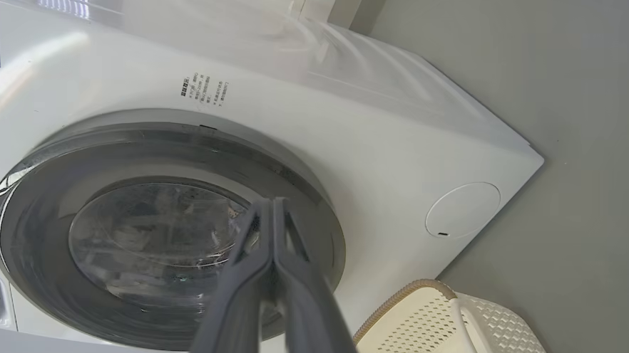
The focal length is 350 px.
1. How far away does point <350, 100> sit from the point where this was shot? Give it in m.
approx. 0.364 m
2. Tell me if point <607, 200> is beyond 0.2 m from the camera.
yes
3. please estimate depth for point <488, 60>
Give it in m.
approx. 0.608 m
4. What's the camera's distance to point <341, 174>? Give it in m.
approx. 0.423 m
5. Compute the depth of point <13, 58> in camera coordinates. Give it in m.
approx. 0.273 m
